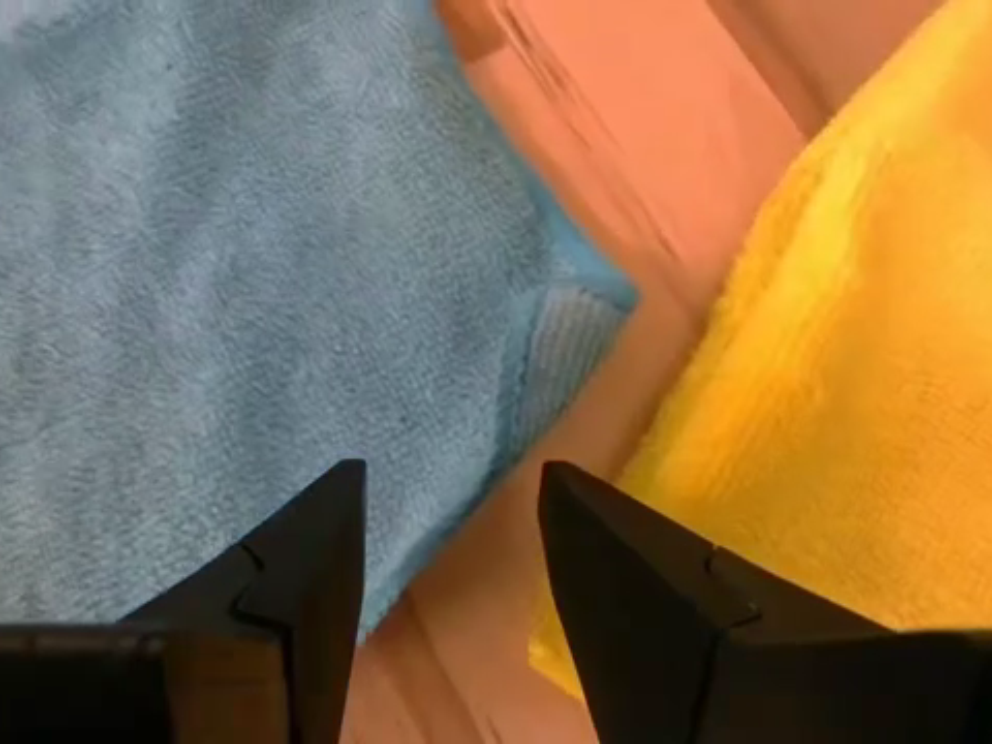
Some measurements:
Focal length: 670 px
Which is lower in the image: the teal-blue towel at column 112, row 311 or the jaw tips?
In the image, the jaw tips appear lower than the teal-blue towel at column 112, row 311.
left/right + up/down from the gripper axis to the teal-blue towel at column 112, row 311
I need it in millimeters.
Move the gripper 69 millimeters left and 22 millimeters up.
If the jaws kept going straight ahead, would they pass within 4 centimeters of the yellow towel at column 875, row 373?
no
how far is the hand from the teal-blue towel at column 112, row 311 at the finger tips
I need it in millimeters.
Something like 80 millimeters.
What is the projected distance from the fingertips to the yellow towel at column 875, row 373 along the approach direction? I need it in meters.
I'd say 0.015 meters.
